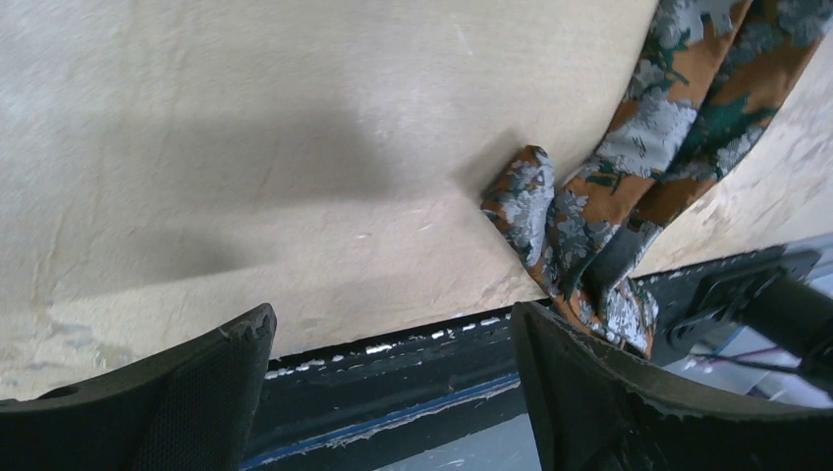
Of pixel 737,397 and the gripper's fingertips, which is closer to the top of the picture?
the gripper's fingertips
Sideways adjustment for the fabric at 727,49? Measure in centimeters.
right by 13.5 centimeters
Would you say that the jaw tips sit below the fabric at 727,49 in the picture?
yes
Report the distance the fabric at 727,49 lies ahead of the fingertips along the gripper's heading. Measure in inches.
3.7 inches
